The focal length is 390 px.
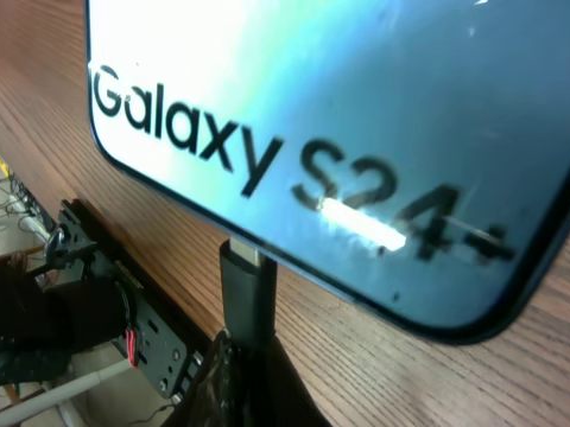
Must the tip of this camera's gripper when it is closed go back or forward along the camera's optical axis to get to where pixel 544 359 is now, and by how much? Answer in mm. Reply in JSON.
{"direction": "forward", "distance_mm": 108}

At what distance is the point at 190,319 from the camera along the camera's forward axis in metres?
0.350

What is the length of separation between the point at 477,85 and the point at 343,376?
0.867 ft

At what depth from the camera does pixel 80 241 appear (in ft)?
1.314

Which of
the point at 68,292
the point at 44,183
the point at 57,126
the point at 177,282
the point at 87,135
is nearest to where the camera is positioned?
the point at 68,292

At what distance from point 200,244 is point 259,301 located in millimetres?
263

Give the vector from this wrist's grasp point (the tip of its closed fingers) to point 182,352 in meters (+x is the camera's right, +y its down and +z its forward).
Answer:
(-0.080, 0.084, 0.226)

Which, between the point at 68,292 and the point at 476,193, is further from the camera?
the point at 68,292

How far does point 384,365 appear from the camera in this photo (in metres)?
0.251

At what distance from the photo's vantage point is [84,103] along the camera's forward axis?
0.419m

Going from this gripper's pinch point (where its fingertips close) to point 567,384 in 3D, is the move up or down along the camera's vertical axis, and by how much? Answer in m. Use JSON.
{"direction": "down", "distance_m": 0.050}

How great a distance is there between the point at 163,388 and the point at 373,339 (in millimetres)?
200

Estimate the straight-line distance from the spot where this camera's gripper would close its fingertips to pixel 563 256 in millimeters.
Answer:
173

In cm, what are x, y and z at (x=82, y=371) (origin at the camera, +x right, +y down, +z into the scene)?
(-123.0, 96.2, 224.4)

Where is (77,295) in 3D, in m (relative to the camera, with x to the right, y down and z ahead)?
(-0.179, 0.071, 0.320)

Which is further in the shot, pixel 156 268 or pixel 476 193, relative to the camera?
pixel 156 268

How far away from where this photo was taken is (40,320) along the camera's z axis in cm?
26.9

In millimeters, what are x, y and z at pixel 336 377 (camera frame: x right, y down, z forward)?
(35, 114, 271)

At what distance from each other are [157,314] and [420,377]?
220 mm

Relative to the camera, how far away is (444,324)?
0.042 m

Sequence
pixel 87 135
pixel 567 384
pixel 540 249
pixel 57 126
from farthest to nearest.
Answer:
pixel 57 126 → pixel 87 135 → pixel 567 384 → pixel 540 249

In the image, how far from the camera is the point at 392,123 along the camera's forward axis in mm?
40

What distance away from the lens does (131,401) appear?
213.3cm

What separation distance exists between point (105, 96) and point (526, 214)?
0.064m

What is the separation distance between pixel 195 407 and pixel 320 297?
218mm

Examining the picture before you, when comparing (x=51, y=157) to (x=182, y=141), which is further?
(x=51, y=157)

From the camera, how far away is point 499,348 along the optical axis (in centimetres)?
21.4
